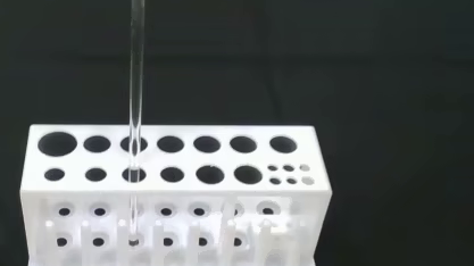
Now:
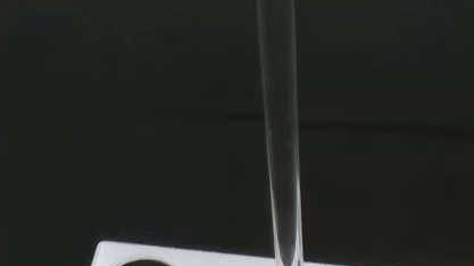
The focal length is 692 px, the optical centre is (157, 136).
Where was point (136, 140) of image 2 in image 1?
[32, 76]
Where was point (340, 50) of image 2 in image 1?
[159, 10]
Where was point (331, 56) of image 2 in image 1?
[154, 14]
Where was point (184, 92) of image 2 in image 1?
[60, 43]
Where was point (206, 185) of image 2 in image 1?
[80, 101]
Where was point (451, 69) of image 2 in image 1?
[227, 20]
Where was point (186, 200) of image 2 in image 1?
[69, 110]
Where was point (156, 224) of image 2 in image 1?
hidden
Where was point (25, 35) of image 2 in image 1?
out of view
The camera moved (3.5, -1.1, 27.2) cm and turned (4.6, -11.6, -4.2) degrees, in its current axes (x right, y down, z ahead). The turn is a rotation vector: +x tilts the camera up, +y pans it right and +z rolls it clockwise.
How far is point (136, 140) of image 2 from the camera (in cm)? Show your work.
Match in image 1: (32, 76)
Lens distortion: small
Corrected for the turn = (32, 76) rotated by (-4.6, 11.6, 4.2) degrees = (176, 129)
Shift in x = 176 − 136 = 40 px
Pixels from centre = 176 − 157 = 19 px
Depth = (focal length × move right − pixels from centre × move ahead) ÷ shift = (692 × 3.5 − 19 × 27.2) ÷ 40 = (2422 − 516.8) ÷ 40 = 1905.2 ÷ 40 = 47.6 cm
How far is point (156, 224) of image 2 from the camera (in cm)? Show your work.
Match in image 1: hidden, so can't triangulate
Depth by eye ≈ 40.9 cm
